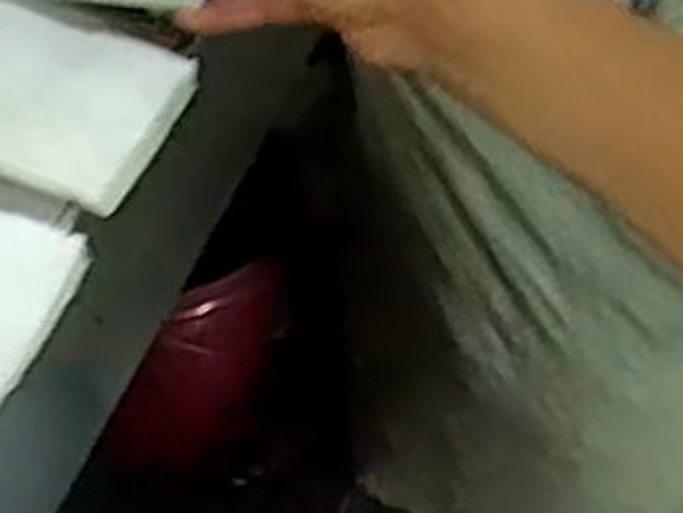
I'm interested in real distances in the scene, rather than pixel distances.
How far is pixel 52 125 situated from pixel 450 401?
2.169 ft

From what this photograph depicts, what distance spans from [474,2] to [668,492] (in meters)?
0.833

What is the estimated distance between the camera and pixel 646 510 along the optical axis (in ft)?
3.755

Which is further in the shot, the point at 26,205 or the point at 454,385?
the point at 454,385

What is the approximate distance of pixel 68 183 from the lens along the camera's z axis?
1.441 feet

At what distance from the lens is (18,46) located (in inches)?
18.72

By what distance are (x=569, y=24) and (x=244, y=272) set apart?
85.2 cm

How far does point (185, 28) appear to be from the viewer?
498 millimetres

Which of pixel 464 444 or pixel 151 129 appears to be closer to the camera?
pixel 151 129

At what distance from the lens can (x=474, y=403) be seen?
3.361ft

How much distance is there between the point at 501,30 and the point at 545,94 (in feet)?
0.087

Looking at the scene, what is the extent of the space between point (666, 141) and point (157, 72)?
0.194 metres

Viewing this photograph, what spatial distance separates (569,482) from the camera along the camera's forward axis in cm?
108.4

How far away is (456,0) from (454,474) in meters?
0.744

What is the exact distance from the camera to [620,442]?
3.329ft

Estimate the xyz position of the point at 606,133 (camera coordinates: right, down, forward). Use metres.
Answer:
(0.091, -0.042, 0.407)

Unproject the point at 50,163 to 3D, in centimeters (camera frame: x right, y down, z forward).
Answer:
(-11.1, -3.6, 44.5)

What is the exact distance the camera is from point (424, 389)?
1086 mm

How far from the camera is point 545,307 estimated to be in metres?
0.843

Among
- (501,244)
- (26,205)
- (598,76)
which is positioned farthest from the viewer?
(501,244)

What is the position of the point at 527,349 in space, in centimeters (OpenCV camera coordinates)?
(13.6, 6.8, 87.2)

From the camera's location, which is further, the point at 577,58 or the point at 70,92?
the point at 70,92

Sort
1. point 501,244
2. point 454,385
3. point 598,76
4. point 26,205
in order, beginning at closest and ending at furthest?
point 598,76
point 26,205
point 501,244
point 454,385
